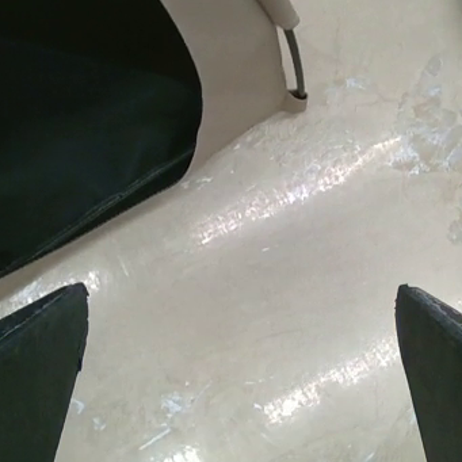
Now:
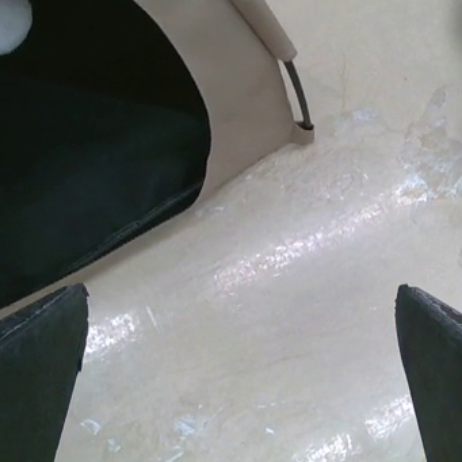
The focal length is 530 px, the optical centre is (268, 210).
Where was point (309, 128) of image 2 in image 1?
[302, 97]
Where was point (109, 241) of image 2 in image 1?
[89, 214]
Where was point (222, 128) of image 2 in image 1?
[215, 98]
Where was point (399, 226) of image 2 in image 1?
[390, 200]
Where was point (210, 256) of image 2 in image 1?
[197, 230]
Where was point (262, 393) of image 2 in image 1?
[250, 369]
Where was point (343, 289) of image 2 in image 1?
[333, 264]
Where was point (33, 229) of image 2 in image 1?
[7, 201]
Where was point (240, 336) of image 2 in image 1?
[228, 312]
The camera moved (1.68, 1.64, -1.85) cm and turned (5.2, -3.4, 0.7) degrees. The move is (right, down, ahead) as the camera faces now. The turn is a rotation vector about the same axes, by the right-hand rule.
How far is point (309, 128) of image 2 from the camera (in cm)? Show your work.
In image 1: (302, 97)
Lens distortion: small
With the camera's turn undone = (302, 97) rotated by (-5.2, 3.4, -0.7) degrees = (332, 145)
Shift in x = 332 - 309 = 23 px
Pixels from centre = 332 - 268 = 64 px
Depth = (focal length · move right - pixels from centre · move ahead) / shift = (530 · 1.68 - 64 · (-1.85)) / 23 = (890.4 - (-118.4)) / 23 = 1008.8 / 23 = 43.9 cm
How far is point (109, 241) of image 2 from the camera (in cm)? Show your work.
In image 1: (89, 214)
Lens distortion: small
With the camera's turn undone = (89, 214) rotated by (-5.2, 3.4, -0.7) degrees = (123, 264)
Shift in y = 264 - 241 = 23 px
Pixels from centre = 264 - 210 = 54 px
Depth = (focal length · move down - pixels from centre · move ahead) / shift = (530 · 1.64 - 54 · (-1.85)) / 23 = (869.2 - (-99.9)) / 23 = 969.1 / 23 = 42.1 cm
